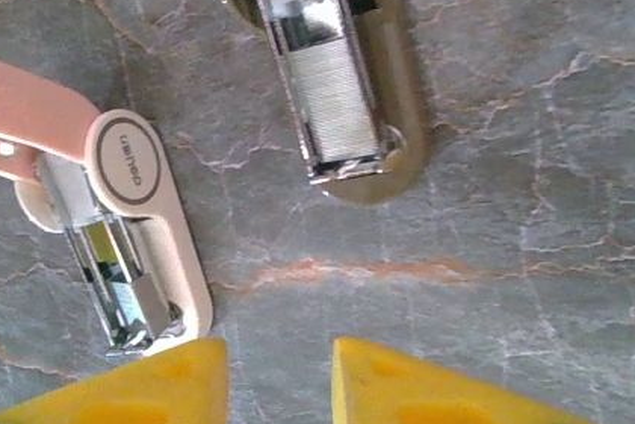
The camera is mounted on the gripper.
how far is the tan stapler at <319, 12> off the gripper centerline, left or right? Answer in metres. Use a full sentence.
The lateral move that lines the hand up with the tan stapler at <319, 12> is 0.007 m right.

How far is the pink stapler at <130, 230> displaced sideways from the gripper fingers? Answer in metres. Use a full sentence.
The side offset from the fingertips to the pink stapler at <130, 230> works out to 0.037 m left.

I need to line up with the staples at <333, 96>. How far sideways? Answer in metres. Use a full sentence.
To line the gripper up with the staples at <333, 96>, it needs to move 0.010 m right.

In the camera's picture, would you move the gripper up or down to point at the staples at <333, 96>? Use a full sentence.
Seen from the hand camera, aiming at the staples at <333, 96> calls for a shift up.

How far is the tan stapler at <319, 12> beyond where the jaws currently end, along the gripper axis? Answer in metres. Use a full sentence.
In the gripper's forward direction, the gap from the tips to the tan stapler at <319, 12> measures 0.038 m.

